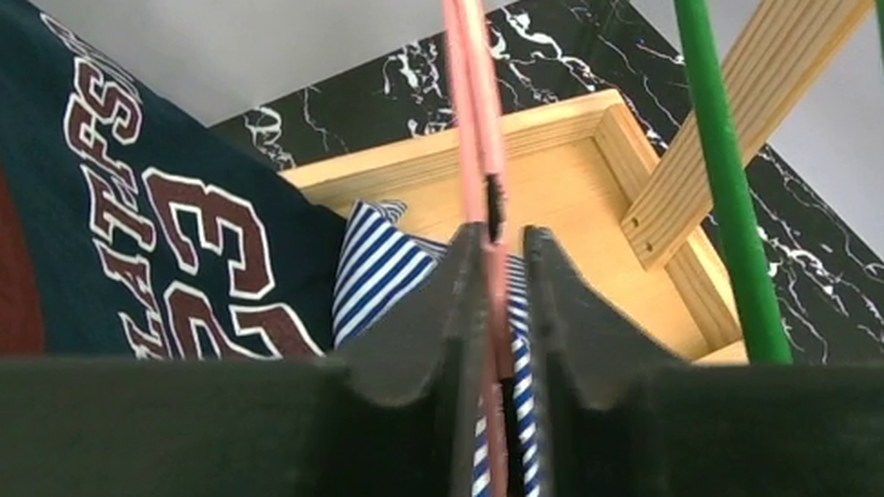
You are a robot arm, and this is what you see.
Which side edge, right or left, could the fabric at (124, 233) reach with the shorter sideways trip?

left

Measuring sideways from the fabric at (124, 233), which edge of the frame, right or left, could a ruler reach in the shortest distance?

left

